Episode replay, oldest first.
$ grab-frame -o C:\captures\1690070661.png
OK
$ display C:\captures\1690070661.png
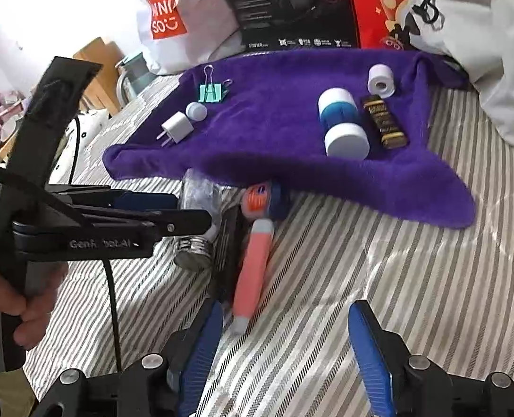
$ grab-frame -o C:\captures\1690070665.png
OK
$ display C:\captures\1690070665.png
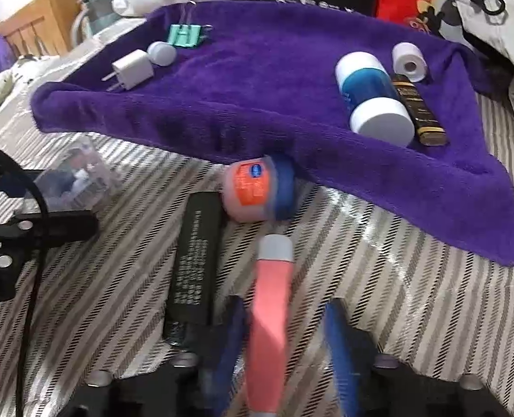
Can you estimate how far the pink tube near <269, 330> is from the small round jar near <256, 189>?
The straight-line distance between the small round jar near <256, 189> and the pink tube near <269, 330> is 6.4cm.
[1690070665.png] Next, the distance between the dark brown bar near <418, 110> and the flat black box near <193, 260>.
In the real scene, the dark brown bar near <418, 110> and the flat black box near <193, 260> are separated by 17.7cm, point to point.
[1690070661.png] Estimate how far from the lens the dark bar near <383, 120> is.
The distance from the camera to the dark bar near <383, 120> is 24.3cm.
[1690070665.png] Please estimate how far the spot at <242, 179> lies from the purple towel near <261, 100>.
In the real scene, the spot at <242, 179> and the purple towel near <261, 100> are separated by 8.9cm, point to point.
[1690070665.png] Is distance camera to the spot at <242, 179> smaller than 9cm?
no
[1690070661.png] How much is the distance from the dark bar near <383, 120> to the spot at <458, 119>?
The straight-line distance between the dark bar near <383, 120> and the spot at <458, 119> is 9.0cm.
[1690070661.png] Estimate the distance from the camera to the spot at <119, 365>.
The spot at <119, 365> appears at a camera distance of 19.4cm.
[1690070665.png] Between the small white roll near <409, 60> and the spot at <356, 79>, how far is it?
The Euclidean distance from the spot at <356, 79> to the small white roll near <409, 60> measures 8.9cm.
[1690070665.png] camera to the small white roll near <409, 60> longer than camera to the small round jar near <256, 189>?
yes
